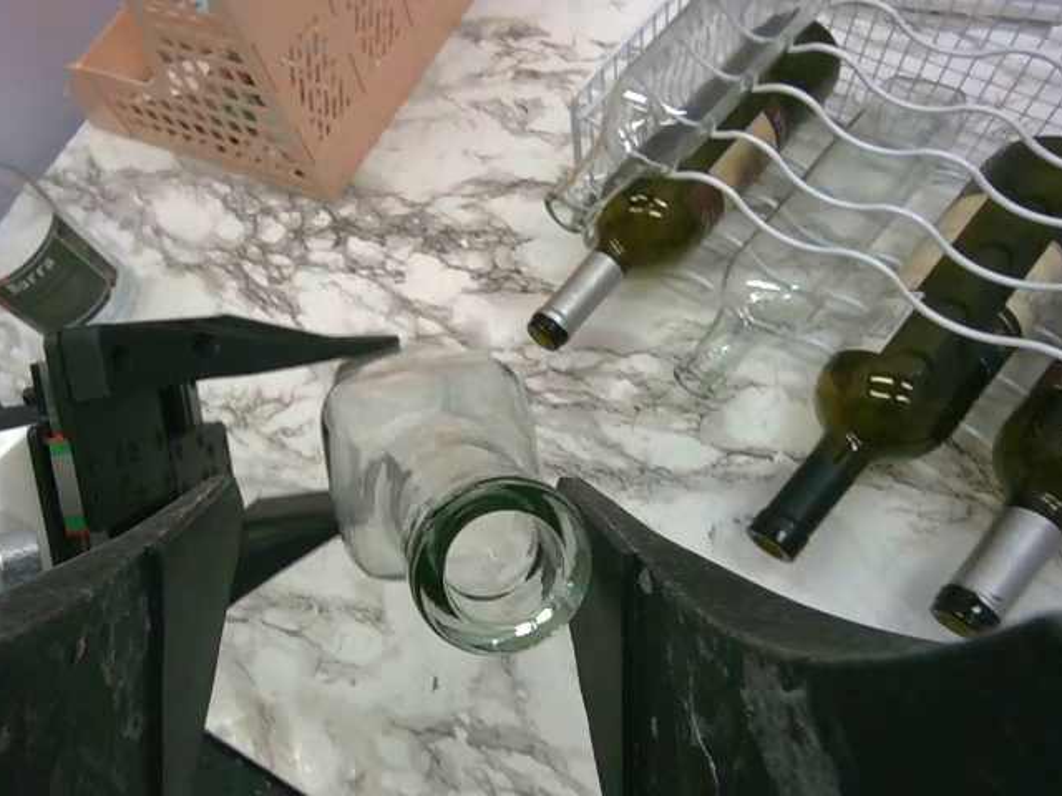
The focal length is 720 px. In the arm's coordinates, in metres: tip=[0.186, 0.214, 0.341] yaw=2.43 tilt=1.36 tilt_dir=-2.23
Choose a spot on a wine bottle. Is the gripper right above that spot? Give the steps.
Wine bottle: at (1059, 448)
Where the gripper would land: (548, 677)
Offset right in the image ≈ 0.273 m
Offset up in the image ≈ 0.094 m
Image right, in the arm's axes = (cos(yaw), sin(yaw)) = (cos(2.43), sin(2.43)) = (-0.757, 0.653)
Image up, in the arm's axes = (-sin(yaw), cos(yaw)) = (-0.653, -0.757)
Move = offset right × image right + offset up × image up = 0.273 × (-0.757, 0.653) + 0.094 × (-0.653, -0.757) = (-0.268, 0.107) m
New position = tip + move = (0.186, 0.214) + (-0.268, 0.107) = (-0.082, 0.321) m
Distance to move = √((-0.268)² + 0.107²) = 0.289 m
Lined up (within 0.02 m)? 0.289 ≥ 0.02, so no
